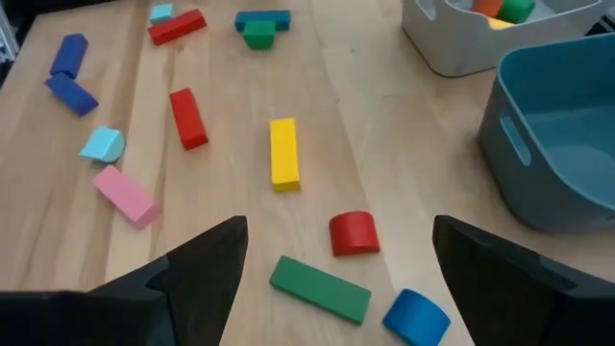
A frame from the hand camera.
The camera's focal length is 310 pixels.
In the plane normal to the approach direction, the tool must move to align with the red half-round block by 2.5 centimeters right and 7.2 centimeters down.
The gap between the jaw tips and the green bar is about 13.6 centimeters.
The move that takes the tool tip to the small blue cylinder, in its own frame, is 6.2 centimeters right, 10.7 centimeters down and 6.6 centimeters forward.
